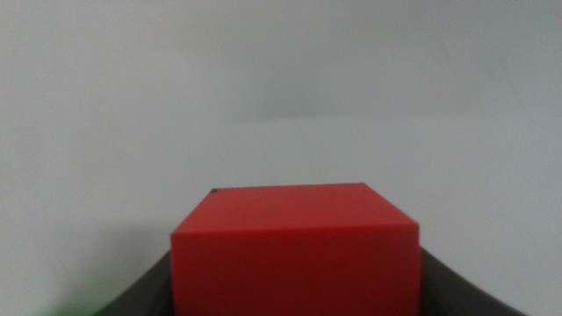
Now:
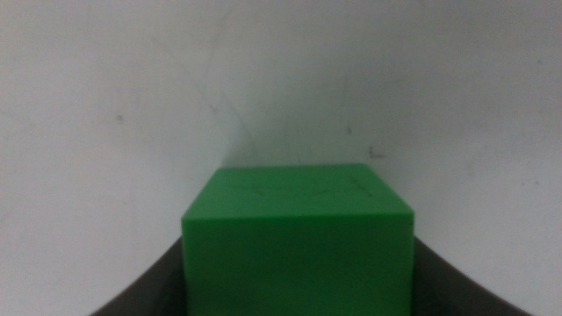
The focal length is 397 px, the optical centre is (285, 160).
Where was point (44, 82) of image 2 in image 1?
out of view
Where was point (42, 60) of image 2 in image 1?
out of view
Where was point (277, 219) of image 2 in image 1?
moved
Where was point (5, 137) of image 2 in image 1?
out of view
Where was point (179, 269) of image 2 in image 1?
on the gripper
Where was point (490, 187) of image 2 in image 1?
out of view
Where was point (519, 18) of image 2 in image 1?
hidden
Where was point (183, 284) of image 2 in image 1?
on the gripper
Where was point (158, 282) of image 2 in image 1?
on the gripper
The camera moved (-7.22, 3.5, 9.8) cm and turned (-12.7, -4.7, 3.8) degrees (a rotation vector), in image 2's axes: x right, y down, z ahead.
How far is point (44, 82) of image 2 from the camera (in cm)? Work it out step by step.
Same point in image 1: out of view, so can't triangulate
Depth by eye ≈ 12.8 cm
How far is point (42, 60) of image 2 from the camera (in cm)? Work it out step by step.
Same point in image 1: out of view, so can't triangulate
Depth by eye ≈ 12.7 cm
